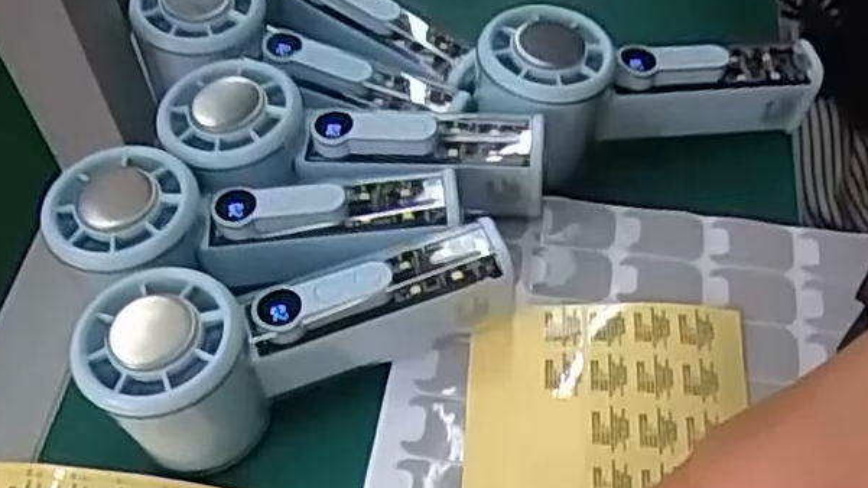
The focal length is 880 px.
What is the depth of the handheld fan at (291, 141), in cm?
36.0
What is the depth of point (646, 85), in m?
0.369
